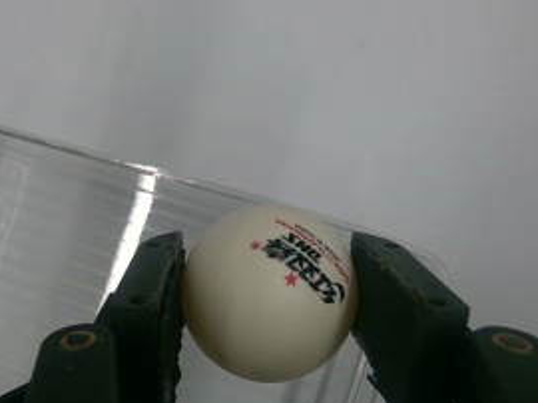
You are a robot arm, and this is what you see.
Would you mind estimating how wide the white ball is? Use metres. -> 0.033 m
